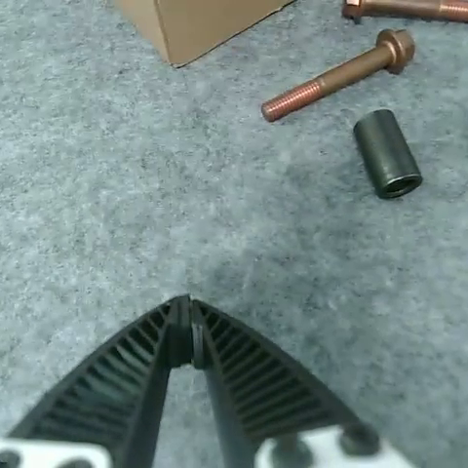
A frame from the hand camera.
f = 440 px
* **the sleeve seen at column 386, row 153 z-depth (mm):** 180
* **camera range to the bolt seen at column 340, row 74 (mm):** 205
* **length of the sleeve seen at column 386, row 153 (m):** 0.038
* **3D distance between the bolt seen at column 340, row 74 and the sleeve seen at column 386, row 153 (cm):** 5.0
